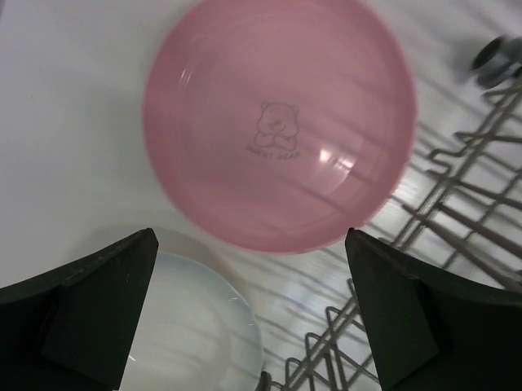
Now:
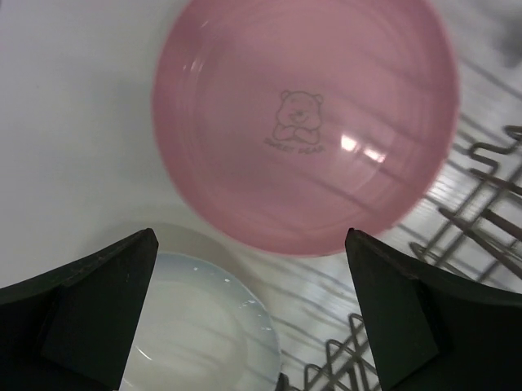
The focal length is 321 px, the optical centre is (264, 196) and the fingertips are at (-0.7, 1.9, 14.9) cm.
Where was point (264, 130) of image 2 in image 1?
[246, 137]
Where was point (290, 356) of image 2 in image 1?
[273, 354]
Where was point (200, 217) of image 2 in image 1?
[187, 218]
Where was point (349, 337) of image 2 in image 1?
[326, 330]
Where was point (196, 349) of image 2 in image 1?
[182, 351]
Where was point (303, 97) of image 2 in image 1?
[281, 107]
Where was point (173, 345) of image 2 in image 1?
[160, 347]
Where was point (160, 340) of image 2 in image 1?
[147, 343]
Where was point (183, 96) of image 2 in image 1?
[172, 106]
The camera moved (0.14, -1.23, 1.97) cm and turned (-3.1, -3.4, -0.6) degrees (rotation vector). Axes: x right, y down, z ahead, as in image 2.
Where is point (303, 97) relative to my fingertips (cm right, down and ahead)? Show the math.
In image 1: (281, 107)
Lens distortion: small
Corrected for the turn = (281, 107) rotated by (3.1, 3.4, 0.6) degrees = (302, 88)
Parallax in y = 88 − 97 = -9 px, too small to triangulate
Depth ≈ 22.6 cm
Right of the camera = (x − centre x) × depth / focal length = (303 − 264) × 22.6 / 321 = 2.7 cm
Down from the camera = (y − centre y) × depth / focal length = (97 − 196) × 22.6 / 321 = -7.0 cm
From the fingertips = (right, down, depth) − fingertips = (2.7, -7.0, 22.6) − (-0.7, 1.9, 14.9) = (3.4, -8.9, 7.7) cm
Between the fingers? no
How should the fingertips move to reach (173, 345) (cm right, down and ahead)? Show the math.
In image 1: (160, 347)
Lens distortion: small
Corrected for the turn = (160, 347) rotated by (3.1, 3.4, 0.6) degrees = (181, 323)
Parallax in y = 323 − 345 = -22 px
Pixels from centre = 323 − 196 = 127 px
Depth = (focal length × move down − pixels from centre × move ahead) / parallax = (321 × (-1.23) − 127 × 1.97) / (-22) = (-394.83 − 250.19) / (-22) = -645.02 / (-22) = 29.3 cm
Right of the camera ≈ -8.4 cm
Down from the camera ≈ 13.8 cm
From the fingertips = (right, down, depth) − fingertips = (-8.4, 13.8, 29.3) − (-0.7, 1.9, 14.9) = (-7.7, 11.9, 14.4) cm
Between the fingers? no
